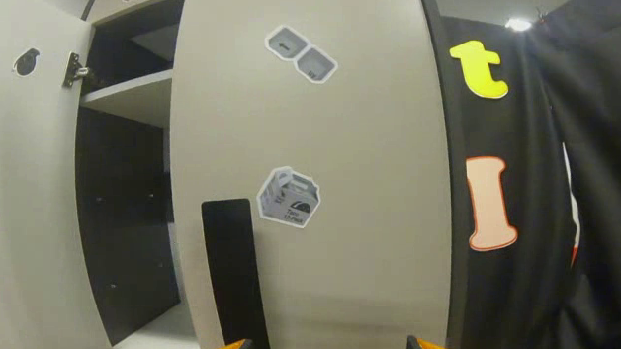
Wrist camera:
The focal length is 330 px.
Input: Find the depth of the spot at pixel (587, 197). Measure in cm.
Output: 67.7 cm.
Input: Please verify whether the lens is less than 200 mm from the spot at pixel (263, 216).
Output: no
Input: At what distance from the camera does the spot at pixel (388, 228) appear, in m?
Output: Roughly 0.286 m.
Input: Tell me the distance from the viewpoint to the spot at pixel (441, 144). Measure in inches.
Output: Roughly 11.3 in.
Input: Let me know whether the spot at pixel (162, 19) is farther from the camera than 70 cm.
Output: no
